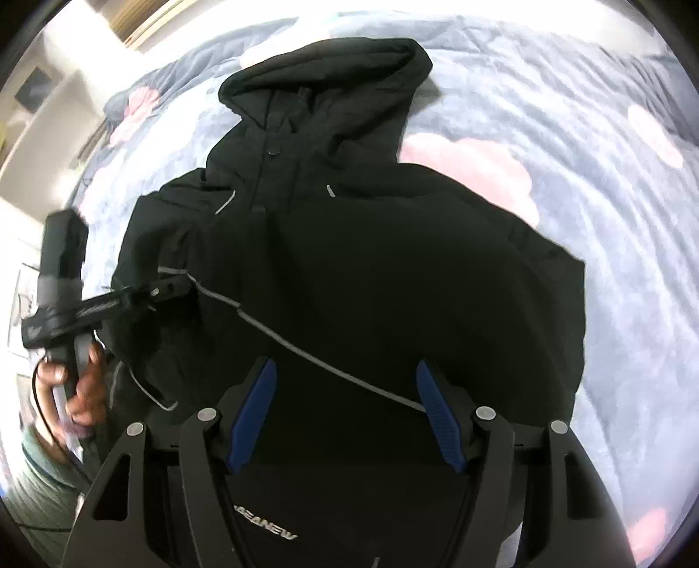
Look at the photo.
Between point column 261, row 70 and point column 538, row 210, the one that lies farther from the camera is point column 261, row 70.
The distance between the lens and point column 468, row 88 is 0.244 m.
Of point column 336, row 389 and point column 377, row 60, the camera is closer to point column 336, row 389.
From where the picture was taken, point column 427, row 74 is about 0.203 m away.
